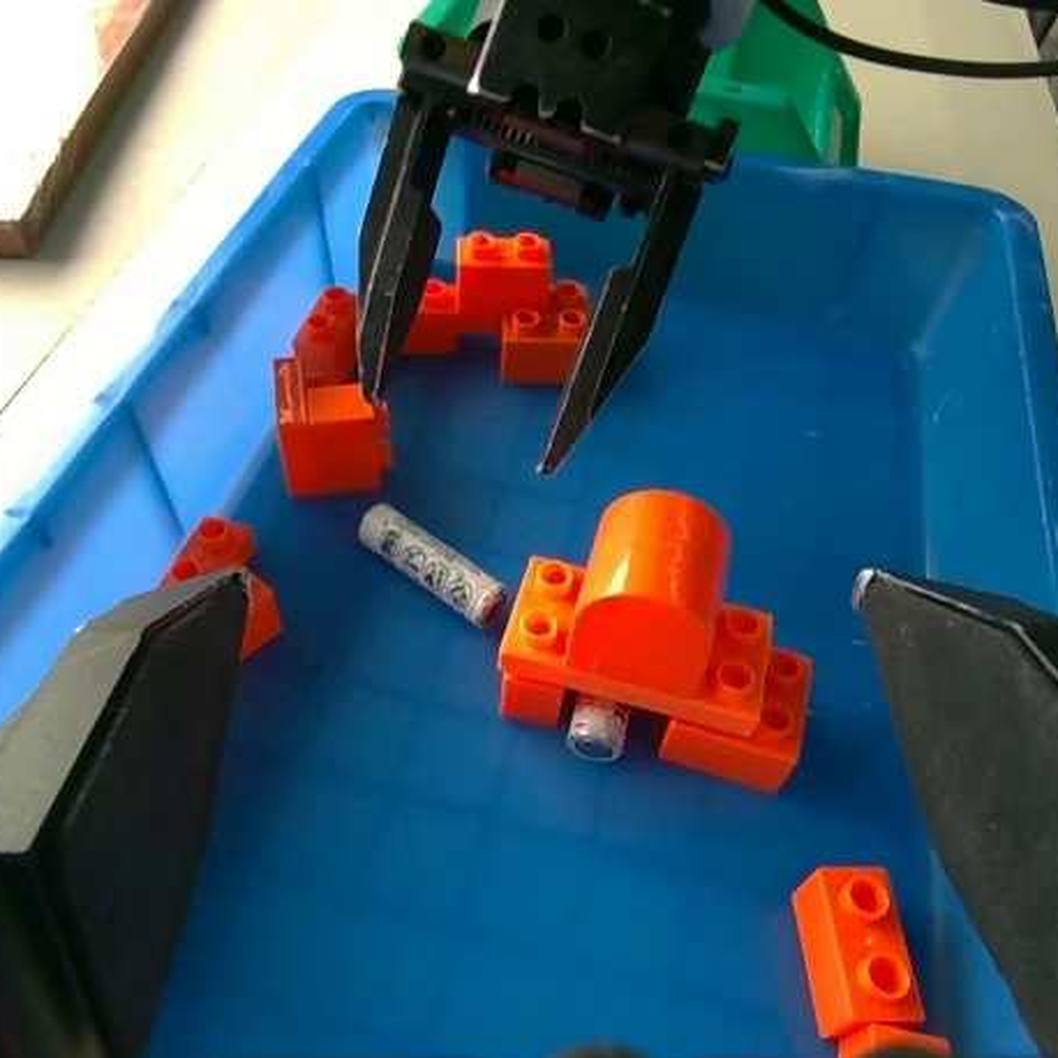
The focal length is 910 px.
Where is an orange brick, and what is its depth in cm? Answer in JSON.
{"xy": [860, 971], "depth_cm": 17.5}
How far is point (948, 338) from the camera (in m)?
0.29
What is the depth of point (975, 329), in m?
0.27
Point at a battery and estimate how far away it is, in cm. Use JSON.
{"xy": [599, 721], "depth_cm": 21.4}
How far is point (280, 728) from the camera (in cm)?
22.7
